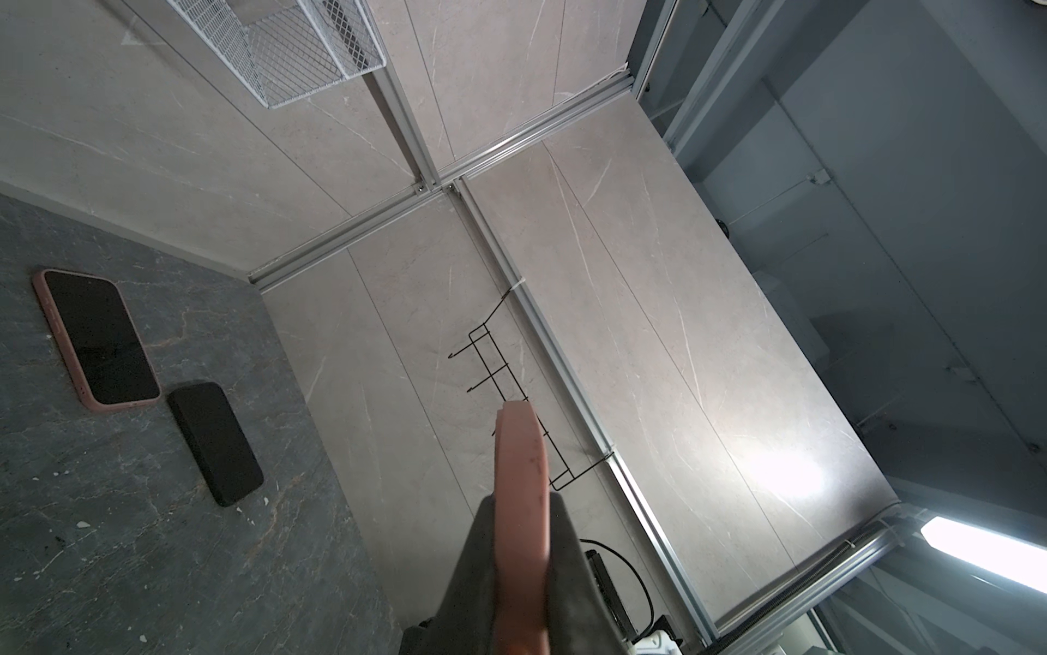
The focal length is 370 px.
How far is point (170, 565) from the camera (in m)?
0.361
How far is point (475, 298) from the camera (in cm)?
80.8
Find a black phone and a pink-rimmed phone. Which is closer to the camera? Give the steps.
Black phone: at (202, 410), depth ≈ 46.8 cm
Pink-rimmed phone: at (107, 369), depth ≈ 38.6 cm
Comparison: 38.6 < 46.8
Closer to the camera: pink-rimmed phone
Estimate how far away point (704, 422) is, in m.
0.755
